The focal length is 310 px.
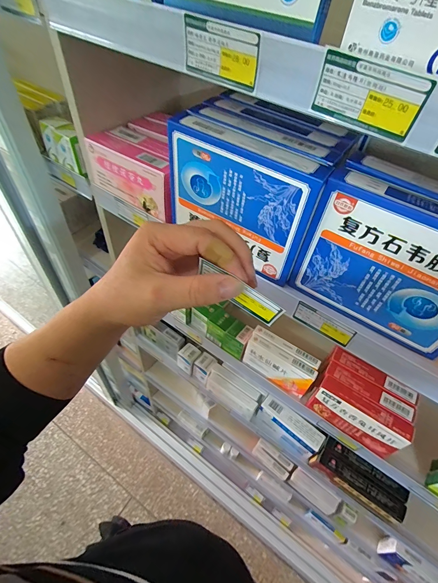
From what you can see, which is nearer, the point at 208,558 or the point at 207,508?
the point at 208,558

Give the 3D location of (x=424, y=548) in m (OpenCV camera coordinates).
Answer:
(0.461, 0.579, 0.688)

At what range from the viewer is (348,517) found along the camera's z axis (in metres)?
0.750

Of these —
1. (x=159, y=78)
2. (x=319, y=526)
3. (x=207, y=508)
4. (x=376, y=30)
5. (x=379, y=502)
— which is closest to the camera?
(x=376, y=30)

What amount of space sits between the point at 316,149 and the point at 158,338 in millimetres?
576

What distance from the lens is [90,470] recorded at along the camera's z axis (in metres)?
1.257

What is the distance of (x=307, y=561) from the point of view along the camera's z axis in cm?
113.2

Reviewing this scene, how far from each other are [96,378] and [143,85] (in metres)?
1.092

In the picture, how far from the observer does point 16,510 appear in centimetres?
113.2

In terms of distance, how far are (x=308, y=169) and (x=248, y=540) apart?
4.611 ft

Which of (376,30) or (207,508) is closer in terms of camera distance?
(376,30)

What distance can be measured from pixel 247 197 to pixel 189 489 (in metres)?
1.310

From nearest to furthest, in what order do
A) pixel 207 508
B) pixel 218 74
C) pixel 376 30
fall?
pixel 376 30 < pixel 218 74 < pixel 207 508

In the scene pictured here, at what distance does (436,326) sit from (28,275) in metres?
1.992

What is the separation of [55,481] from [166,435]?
0.452m

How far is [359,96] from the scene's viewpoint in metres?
0.207

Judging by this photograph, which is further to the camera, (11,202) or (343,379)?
(11,202)

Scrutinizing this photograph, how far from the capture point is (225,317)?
0.544 m

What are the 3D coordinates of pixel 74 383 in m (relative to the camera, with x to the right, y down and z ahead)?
(-0.143, 0.092, 0.303)

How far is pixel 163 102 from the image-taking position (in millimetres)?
511

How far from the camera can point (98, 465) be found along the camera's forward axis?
4.168 ft

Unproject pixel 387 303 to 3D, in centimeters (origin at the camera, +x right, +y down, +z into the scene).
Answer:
(17.4, 1.2, 31.4)

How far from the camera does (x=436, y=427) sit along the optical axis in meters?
0.552
